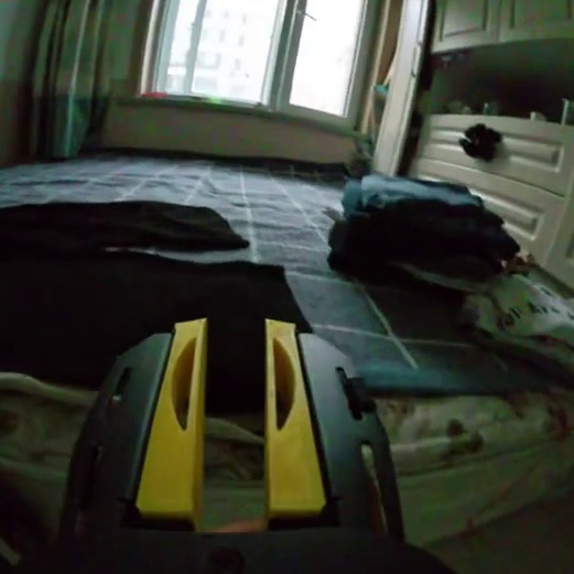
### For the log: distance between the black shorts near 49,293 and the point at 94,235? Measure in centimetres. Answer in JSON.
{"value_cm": 29.8}

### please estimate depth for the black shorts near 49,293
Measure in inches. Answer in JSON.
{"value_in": 15.3}

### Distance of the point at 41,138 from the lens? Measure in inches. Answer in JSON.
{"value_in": 71.8}

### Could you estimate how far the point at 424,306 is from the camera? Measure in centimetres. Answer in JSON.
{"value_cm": 68.9}

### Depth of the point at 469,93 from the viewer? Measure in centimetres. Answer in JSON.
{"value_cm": 172.9}

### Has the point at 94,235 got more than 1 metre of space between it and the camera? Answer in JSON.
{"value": false}

